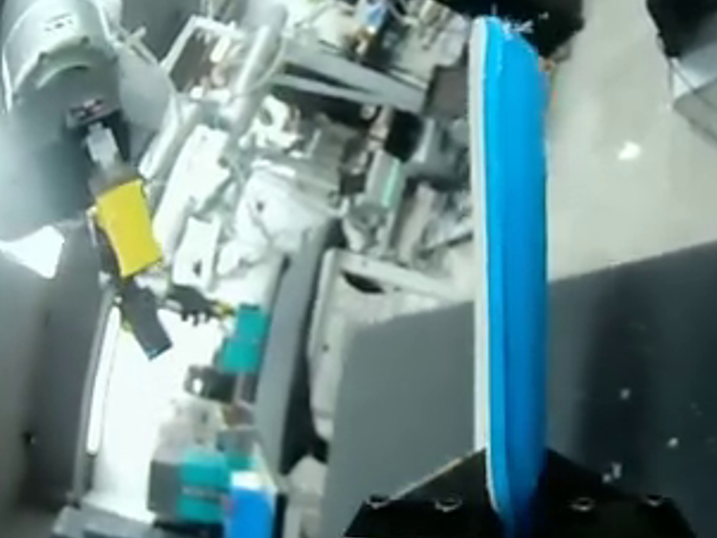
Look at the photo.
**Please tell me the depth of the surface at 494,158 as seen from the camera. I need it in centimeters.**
approx. 8.1 cm

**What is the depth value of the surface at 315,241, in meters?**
approx. 1.523 m

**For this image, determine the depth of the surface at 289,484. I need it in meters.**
approx. 1.315 m

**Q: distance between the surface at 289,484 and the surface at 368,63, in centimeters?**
approx. 168.8 cm

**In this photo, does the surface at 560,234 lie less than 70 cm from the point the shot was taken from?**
no

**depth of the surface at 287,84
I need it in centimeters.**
approx. 201.8 cm

